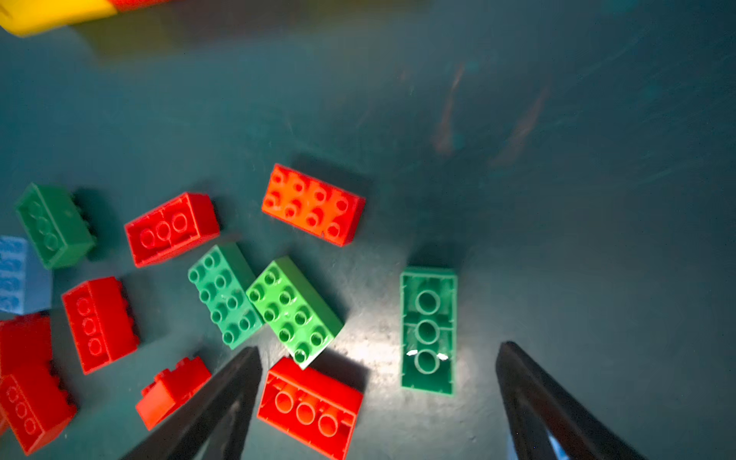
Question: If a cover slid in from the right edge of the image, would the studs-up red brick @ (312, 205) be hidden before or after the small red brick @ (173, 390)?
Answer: before

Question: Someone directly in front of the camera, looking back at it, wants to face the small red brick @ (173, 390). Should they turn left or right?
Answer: right

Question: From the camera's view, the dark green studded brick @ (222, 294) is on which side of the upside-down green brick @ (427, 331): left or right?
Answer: left

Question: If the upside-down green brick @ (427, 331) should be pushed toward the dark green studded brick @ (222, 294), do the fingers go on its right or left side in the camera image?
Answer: right

